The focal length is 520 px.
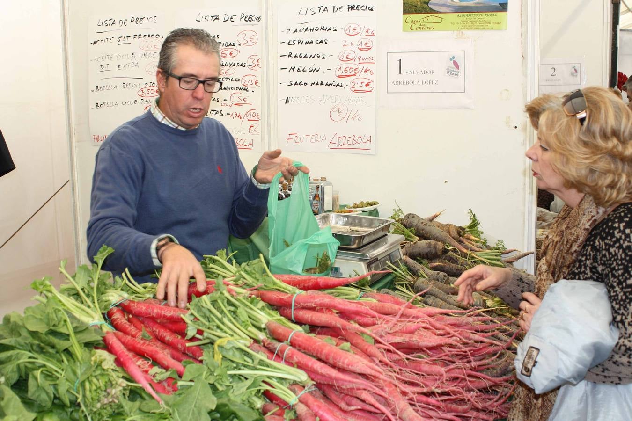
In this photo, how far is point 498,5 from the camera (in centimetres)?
352

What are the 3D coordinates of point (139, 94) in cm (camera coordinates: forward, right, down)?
(446, -150, -99)

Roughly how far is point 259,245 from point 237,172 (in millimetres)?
473

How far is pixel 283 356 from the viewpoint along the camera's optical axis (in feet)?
4.81

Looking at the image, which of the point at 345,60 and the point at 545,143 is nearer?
the point at 545,143

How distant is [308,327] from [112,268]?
93 centimetres

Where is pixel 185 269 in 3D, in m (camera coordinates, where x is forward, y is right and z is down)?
(1.73, -0.43, 0.19)

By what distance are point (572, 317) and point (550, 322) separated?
6 centimetres

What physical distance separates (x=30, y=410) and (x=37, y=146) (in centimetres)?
485

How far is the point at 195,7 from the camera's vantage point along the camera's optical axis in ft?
13.8

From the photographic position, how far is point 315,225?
2672 mm

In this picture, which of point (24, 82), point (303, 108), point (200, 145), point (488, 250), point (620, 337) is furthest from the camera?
point (24, 82)

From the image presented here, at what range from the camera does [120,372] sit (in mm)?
1419

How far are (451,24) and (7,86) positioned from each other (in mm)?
4212

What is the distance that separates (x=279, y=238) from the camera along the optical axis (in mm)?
2588

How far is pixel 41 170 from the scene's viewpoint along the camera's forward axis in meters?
5.55

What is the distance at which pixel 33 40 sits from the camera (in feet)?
17.6

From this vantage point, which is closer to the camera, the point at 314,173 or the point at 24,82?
the point at 314,173

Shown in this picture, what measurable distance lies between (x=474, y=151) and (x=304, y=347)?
262 centimetres

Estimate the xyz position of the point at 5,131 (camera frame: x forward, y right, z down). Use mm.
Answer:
(5078, -3010, -764)

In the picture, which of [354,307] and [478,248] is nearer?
[354,307]

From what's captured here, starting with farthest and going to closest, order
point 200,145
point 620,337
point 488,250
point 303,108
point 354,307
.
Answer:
point 303,108 > point 488,250 > point 200,145 > point 354,307 > point 620,337

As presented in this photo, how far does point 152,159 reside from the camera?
7.72ft
